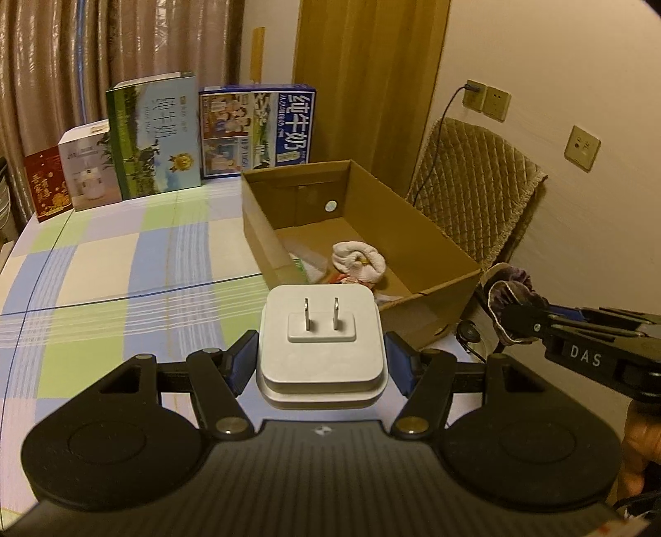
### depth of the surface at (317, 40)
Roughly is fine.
65 centimeters.

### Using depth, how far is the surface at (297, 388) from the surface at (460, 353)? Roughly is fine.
36 centimeters.

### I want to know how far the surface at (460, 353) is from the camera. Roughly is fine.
39 centimeters.

